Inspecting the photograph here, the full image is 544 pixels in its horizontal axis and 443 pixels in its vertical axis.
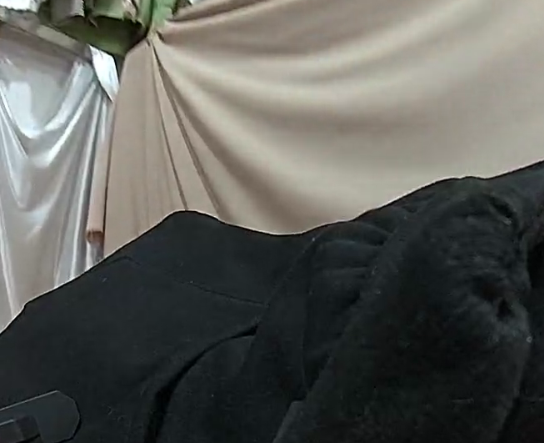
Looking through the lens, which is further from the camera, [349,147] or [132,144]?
[132,144]

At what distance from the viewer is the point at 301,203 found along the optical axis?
0.739m

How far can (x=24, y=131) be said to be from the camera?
1054mm

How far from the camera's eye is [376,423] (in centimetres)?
7.6

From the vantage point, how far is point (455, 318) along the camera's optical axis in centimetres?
7.2

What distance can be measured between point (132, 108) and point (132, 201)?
20.1 cm

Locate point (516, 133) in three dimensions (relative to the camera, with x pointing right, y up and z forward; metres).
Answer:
(0.292, 0.114, 0.566)

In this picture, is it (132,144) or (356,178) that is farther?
(132,144)

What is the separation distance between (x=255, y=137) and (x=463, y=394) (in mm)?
759

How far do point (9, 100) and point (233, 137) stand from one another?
0.625 m

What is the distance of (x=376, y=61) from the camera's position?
69.7cm

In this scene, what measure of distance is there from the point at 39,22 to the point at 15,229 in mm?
477

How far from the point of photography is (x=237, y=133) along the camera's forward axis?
83.3 centimetres

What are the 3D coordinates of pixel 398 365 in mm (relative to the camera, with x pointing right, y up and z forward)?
(19, -23, 76)

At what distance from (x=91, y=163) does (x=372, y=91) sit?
0.754 metres

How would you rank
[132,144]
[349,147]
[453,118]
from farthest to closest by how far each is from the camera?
1. [132,144]
2. [349,147]
3. [453,118]

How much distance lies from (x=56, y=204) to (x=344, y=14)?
756 millimetres

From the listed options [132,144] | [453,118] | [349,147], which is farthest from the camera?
[132,144]

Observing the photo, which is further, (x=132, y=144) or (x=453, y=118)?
(x=132, y=144)

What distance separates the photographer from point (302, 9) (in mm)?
792

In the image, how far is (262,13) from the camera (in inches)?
33.17

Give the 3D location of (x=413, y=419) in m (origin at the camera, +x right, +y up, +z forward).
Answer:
(0.021, -0.031, 0.074)

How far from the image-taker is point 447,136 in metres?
0.620
